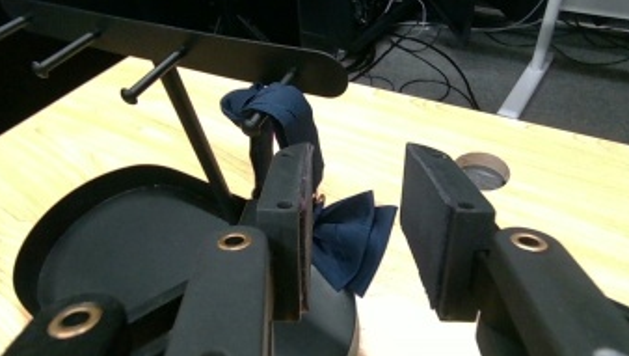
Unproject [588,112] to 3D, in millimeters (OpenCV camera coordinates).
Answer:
(913, -217, 1305)

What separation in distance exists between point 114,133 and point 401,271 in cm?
37.8

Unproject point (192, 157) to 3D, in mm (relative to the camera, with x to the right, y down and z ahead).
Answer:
(-131, -22, 439)

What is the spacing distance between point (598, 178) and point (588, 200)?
2.9cm

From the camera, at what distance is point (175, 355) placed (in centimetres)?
4.9

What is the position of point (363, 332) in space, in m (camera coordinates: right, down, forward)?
(0.034, 0.105, 0.277)

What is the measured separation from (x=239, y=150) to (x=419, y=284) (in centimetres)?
23.5

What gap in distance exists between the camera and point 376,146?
40.5cm

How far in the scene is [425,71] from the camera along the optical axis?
1604 millimetres

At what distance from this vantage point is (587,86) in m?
1.393

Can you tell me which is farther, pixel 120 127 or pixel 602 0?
pixel 602 0

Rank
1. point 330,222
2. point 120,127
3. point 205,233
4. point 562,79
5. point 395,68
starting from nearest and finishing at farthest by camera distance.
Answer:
point 330,222, point 205,233, point 120,127, point 562,79, point 395,68

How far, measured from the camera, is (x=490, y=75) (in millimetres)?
1525

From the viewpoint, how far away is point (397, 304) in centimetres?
28.7

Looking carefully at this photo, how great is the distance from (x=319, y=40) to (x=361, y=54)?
0.661 feet

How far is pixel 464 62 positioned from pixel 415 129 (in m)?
1.362

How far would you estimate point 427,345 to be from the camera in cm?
26.4

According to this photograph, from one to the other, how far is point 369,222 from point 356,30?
61.44 inches

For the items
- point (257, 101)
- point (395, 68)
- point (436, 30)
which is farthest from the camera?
point (436, 30)

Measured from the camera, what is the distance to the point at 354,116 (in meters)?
0.444

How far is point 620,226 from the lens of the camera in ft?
0.989

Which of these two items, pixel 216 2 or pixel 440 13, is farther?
pixel 440 13
